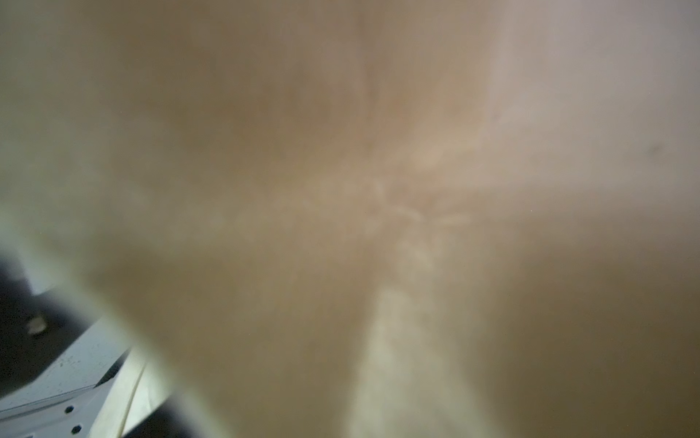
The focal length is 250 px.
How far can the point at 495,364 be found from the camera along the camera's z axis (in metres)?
0.121

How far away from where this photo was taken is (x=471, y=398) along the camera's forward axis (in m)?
0.083

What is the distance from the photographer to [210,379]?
0.241 feet

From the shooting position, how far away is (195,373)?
12.6 centimetres

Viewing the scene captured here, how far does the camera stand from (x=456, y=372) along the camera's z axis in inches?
4.97

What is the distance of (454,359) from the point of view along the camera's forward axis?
130 mm

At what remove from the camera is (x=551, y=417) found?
0.101 meters

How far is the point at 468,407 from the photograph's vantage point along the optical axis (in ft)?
0.270

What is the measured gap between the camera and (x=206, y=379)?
73 mm
